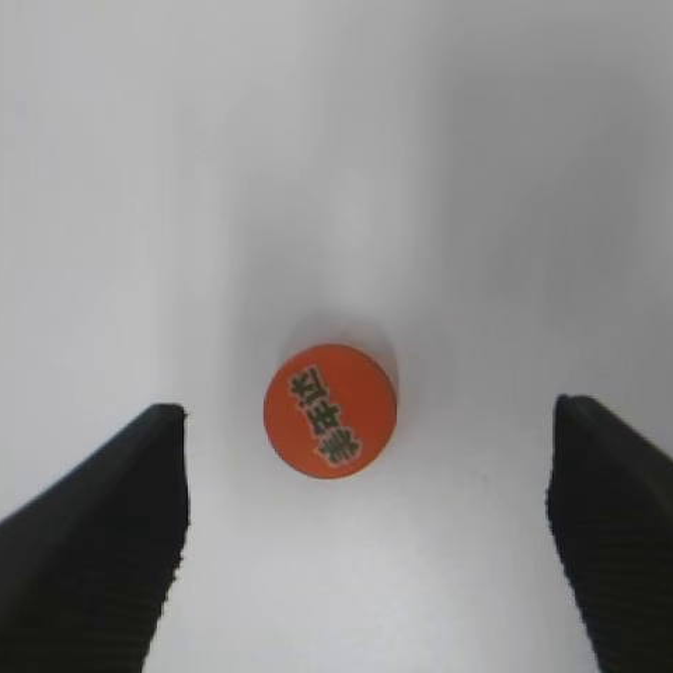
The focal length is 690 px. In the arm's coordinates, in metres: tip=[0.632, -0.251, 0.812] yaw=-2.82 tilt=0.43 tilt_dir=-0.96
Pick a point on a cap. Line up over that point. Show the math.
Cap: pixel (330, 410)
Going straight down, the gripper lands at: (383, 429)
Gap right in the image ≈ -0.011 m
Gap up in the image ≈ 0.005 m
Image right, in the arm's axes = (cos(yaw), sin(yaw)) = (cos(-2.82), sin(-2.82)) = (-0.949, -0.316)
Image up, in the arm's axes = (-sin(yaw), cos(yaw)) = (0.316, -0.949)
Move = gap right * image right + gap up * image up = -0.011 * (-0.949, -0.316) + 0.005 * (0.316, -0.949) = (0.012, -0.001) m
Goal = tip + move = (0.632, -0.251) + (0.012, -0.001) = (0.644, -0.252) m
Length of the move = sqrt(0.012^2 + (-0.001)^2) = 0.012 m
Lined up already (within 0.02 m)? 0.012 < 0.02, so yes
